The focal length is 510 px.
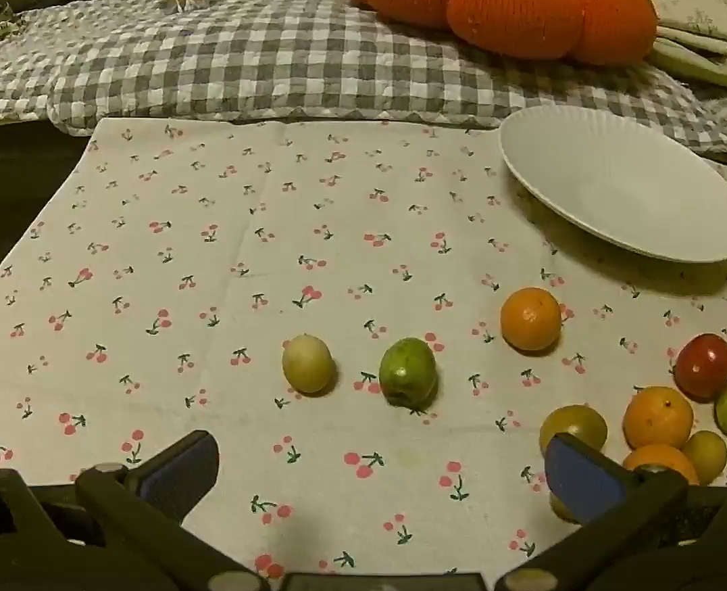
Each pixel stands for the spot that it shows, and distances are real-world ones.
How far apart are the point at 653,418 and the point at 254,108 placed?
39.6cm

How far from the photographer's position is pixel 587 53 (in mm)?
421

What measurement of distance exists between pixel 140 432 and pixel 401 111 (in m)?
0.34

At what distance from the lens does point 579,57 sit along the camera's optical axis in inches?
17.01

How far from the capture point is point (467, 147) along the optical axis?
41.3 cm

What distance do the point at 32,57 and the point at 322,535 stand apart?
0.62 metres

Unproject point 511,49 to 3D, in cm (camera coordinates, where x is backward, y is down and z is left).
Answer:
(-41.3, -22.9, -13.4)

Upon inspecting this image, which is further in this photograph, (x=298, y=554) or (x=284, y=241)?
(x=284, y=241)

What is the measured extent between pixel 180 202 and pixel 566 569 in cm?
35.3

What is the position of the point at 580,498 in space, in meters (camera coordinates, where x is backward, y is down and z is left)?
(-0.110, 0.050, -0.054)

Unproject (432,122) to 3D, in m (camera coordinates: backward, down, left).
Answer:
(-0.434, -0.156, -0.061)

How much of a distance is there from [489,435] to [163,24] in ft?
1.72

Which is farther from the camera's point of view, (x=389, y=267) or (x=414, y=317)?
(x=389, y=267)

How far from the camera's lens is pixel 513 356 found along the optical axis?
0.26m

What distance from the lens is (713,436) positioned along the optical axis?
0.659 ft

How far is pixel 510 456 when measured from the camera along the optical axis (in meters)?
0.22

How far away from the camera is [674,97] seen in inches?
18.39

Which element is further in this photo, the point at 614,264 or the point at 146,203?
the point at 146,203

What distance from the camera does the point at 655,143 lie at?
0.39 m

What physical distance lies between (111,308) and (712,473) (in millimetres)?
347

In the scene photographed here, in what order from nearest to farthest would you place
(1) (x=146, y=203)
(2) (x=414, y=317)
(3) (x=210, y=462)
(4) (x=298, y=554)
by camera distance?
1. (3) (x=210, y=462)
2. (4) (x=298, y=554)
3. (2) (x=414, y=317)
4. (1) (x=146, y=203)

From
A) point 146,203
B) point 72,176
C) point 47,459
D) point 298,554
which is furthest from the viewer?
point 72,176

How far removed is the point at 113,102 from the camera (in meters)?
0.42
